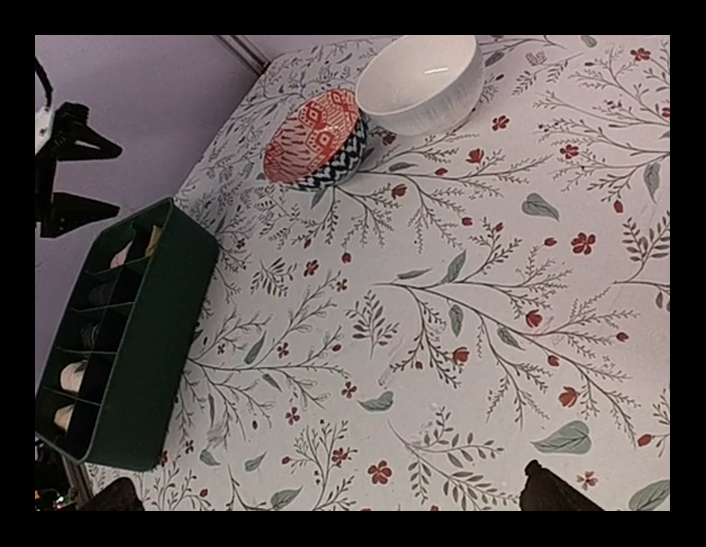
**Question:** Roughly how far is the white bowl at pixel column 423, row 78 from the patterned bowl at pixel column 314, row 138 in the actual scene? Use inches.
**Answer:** 5.3 inches.

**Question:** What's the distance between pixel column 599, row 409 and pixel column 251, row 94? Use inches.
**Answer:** 26.9 inches.

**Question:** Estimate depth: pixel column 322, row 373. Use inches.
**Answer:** 13.5 inches.

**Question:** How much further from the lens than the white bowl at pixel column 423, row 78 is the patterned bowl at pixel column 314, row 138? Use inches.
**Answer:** 2.7 inches.

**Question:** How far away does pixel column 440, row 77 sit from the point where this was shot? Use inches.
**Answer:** 15.2 inches.

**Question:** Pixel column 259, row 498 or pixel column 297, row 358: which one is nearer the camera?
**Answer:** Pixel column 259, row 498.

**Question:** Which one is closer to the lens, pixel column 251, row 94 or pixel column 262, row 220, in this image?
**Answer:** Pixel column 262, row 220.

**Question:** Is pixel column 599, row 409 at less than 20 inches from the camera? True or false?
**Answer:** True.

